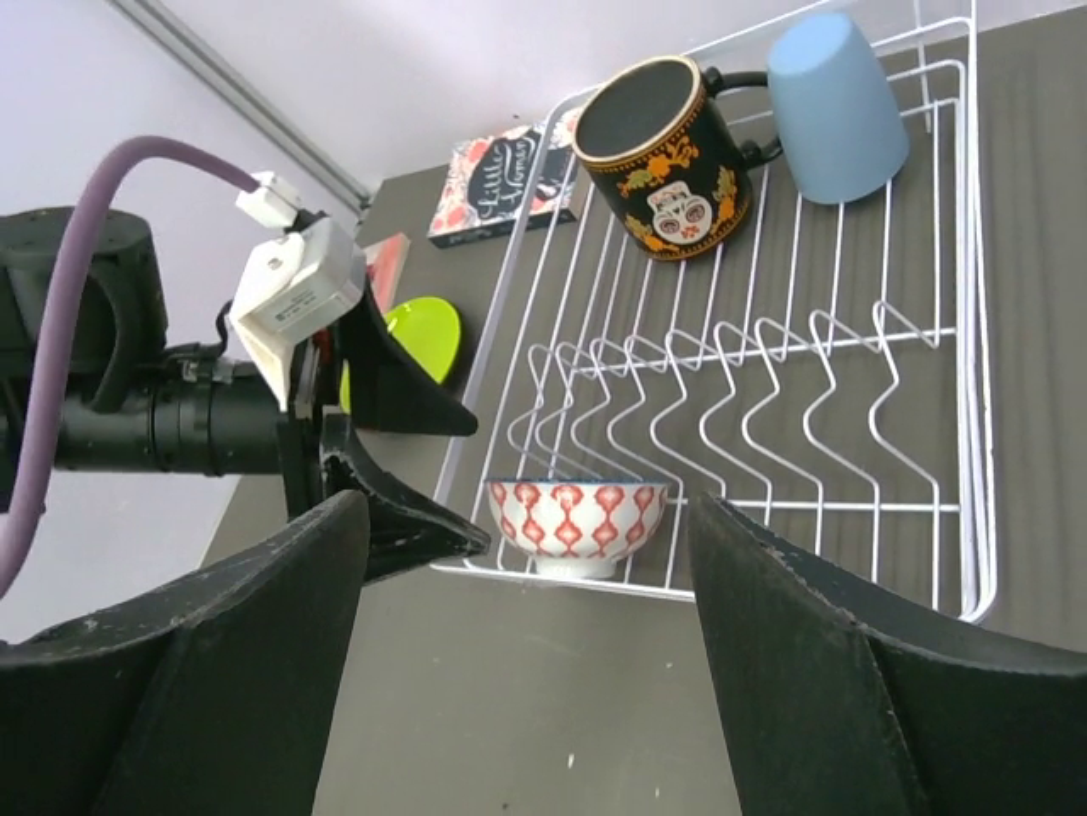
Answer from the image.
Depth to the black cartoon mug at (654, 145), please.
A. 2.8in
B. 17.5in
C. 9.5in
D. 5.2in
B

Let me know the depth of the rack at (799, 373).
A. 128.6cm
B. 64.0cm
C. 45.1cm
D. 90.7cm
C

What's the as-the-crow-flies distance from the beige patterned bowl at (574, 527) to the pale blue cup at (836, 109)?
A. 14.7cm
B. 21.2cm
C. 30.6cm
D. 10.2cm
C

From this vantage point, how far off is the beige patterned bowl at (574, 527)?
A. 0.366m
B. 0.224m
A

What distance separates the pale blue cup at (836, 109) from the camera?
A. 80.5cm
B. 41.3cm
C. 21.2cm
B

